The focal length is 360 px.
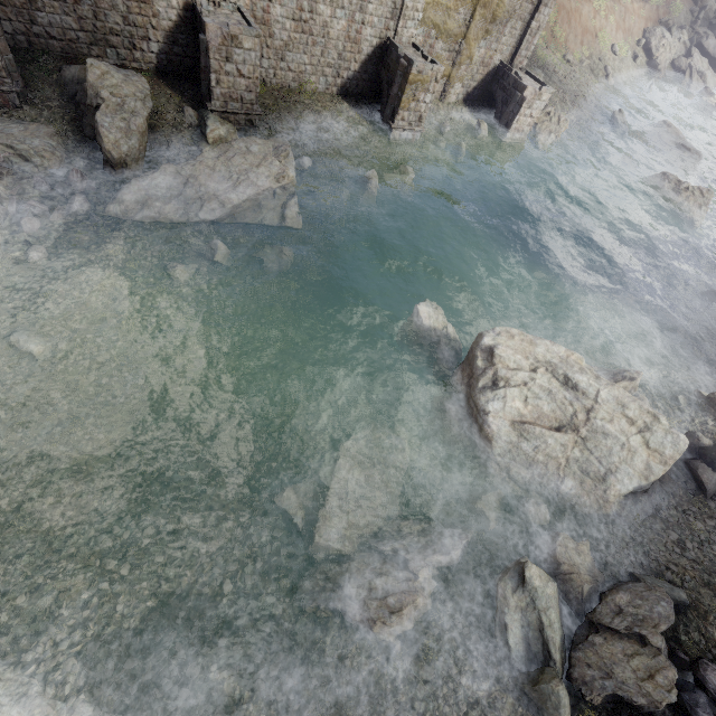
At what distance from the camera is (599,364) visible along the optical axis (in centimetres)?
1561

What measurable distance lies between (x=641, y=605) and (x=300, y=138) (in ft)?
72.2

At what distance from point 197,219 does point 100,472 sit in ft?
32.0

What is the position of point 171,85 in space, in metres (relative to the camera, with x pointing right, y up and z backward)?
(-8.60, 12.58, -16.53)

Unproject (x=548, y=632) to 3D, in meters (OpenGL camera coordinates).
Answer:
(4.37, -6.29, -8.20)

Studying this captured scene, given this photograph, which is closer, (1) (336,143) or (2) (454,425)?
(2) (454,425)

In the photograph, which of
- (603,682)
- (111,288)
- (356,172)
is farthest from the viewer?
(356,172)

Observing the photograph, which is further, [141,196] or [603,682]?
[141,196]

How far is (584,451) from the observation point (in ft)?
35.3

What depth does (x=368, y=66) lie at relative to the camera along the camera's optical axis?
20406mm

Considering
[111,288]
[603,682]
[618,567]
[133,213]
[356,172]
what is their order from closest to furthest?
[603,682], [618,567], [111,288], [133,213], [356,172]

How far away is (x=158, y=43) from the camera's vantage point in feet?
51.6

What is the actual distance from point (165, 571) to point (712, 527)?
15265mm

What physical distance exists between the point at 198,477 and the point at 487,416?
8477 mm

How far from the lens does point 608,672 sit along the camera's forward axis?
25.2 ft

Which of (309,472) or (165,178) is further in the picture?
(165,178)

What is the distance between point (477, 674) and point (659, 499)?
25.9ft

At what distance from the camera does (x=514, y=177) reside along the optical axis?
23406 millimetres

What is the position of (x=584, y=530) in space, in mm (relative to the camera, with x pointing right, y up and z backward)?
(6659, -5081, -10523)

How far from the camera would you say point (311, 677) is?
25.4ft

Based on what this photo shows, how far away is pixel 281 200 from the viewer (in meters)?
15.8

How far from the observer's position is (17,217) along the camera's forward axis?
1187cm

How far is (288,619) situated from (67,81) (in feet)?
68.2
